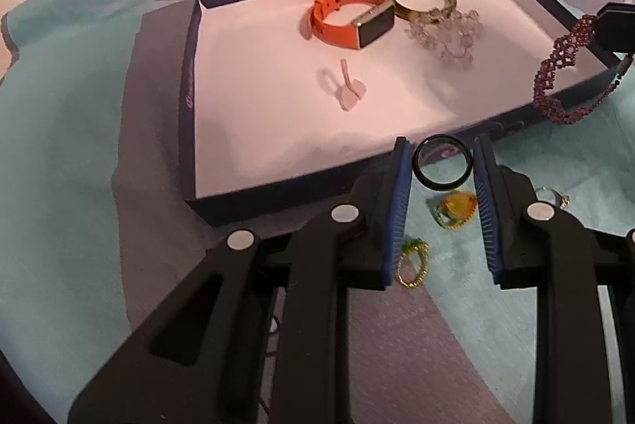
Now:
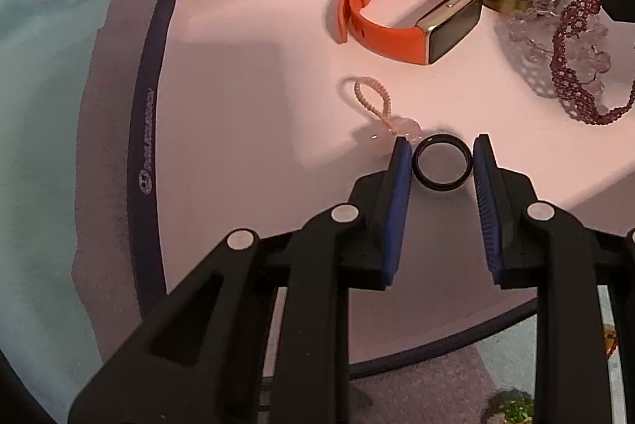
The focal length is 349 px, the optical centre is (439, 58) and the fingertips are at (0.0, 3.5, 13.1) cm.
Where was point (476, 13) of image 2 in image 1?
[391, 21]
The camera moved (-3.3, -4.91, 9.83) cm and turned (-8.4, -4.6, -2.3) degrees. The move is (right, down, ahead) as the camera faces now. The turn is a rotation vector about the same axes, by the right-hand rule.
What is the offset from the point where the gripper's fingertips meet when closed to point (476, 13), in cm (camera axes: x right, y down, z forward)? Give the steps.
In image 1: (391, 21)
Lens distortion: small
With the camera's turn undone = (391, 21) rotated by (8.4, 4.6, 2.3) degrees = (421, -33)
Parallax in x = 421 - 476 = -55 px
Pixels from centre = 421 - 439 = -18 px
Depth = (focal length × move right - pixels from centre × move ahead) / parallax = (349 × (-3.3) - (-18) × 9.83) / (-55) = (-1151.7 - (-176.94)) / (-55) = -974.76 / (-55) = 17.7 cm
Right of the camera = (x - centre x) × depth / focal length = (476 - 439) × 17.7 / 349 = 1.9 cm
Down from the camera = (y - centre y) × depth / focal length = (13 - 58) × 17.7 / 349 = -2.3 cm
From the fingertips = (right, down, depth) - fingertips = (1.9, -2.3, 17.7) - (0.0, 3.5, 13.1) = (1.9, -5.8, 4.6) cm
Between the fingers? no
